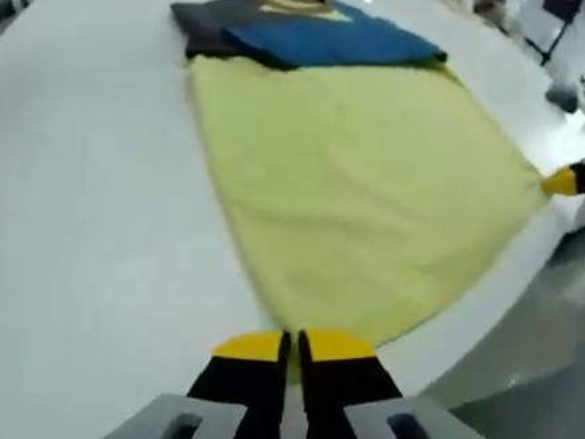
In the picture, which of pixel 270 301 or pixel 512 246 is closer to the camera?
pixel 270 301

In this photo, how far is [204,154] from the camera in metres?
0.172

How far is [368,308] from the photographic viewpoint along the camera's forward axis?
0.147 metres

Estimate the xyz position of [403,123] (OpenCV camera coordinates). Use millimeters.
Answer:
(100, -86, 237)

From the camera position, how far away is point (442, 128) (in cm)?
25.2

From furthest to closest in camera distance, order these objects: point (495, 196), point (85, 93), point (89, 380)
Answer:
1. point (495, 196)
2. point (85, 93)
3. point (89, 380)

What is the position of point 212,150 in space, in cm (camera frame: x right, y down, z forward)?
(-5.0, -4.3, 17.3)

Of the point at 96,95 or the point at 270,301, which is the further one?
the point at 96,95

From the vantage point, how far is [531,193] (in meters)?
0.248

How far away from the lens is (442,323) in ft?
0.500

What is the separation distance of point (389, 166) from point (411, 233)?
0.055 meters

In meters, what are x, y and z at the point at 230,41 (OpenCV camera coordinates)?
(-0.060, -0.170, 0.234)

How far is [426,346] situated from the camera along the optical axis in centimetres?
14.3

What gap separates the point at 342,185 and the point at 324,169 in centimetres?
1.6

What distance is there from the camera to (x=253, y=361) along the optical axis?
0.085 meters

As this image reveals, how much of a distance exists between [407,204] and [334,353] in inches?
5.15

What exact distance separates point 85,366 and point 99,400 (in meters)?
0.018

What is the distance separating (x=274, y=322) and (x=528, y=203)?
0.963 ft

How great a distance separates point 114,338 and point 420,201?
20.8 centimetres

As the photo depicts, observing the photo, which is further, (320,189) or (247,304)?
(320,189)

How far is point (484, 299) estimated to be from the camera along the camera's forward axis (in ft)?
0.550

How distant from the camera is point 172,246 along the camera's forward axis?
0.140m

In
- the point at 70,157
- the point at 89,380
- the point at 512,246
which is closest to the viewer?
the point at 89,380
